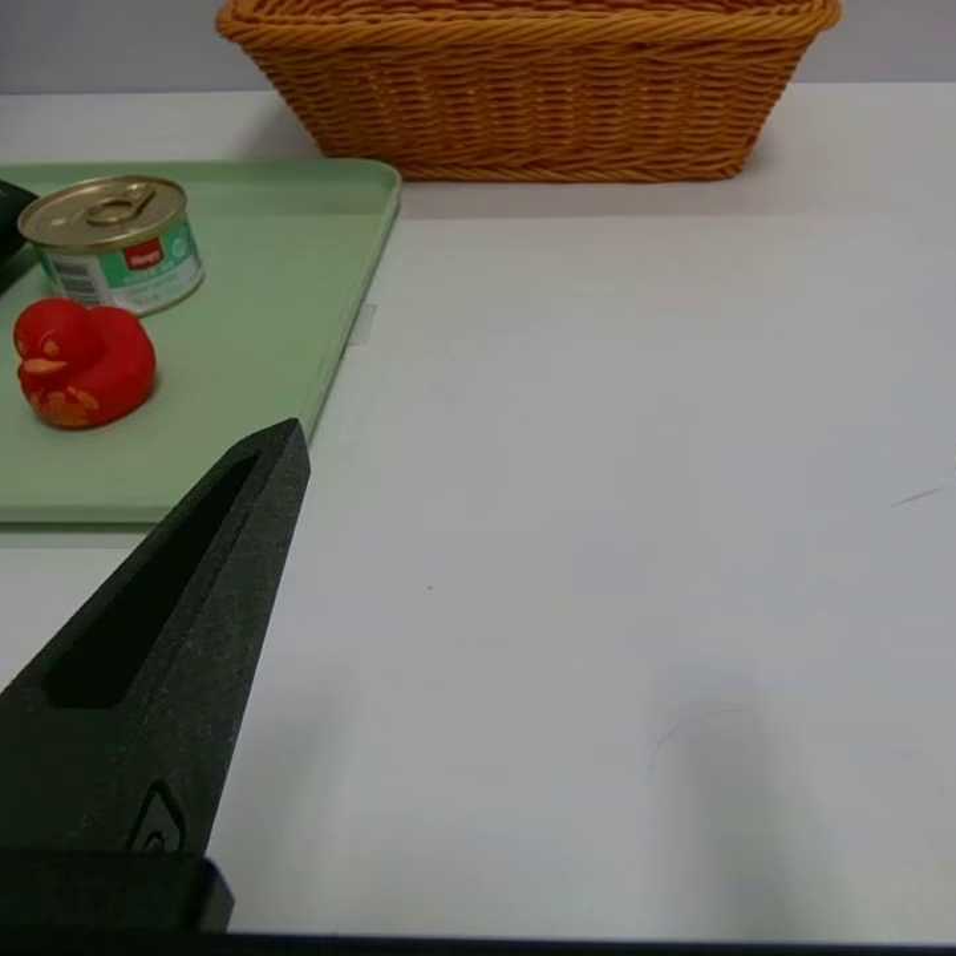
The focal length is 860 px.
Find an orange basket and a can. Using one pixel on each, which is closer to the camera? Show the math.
Orange basket: pixel (559, 90), depth: about 41.0 cm
Can: pixel (105, 230), depth: about 33.9 cm
Comparison: 33.9 < 41.0
Closer to the camera: can
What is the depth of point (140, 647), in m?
0.08
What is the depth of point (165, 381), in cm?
32.2
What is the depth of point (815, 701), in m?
0.22
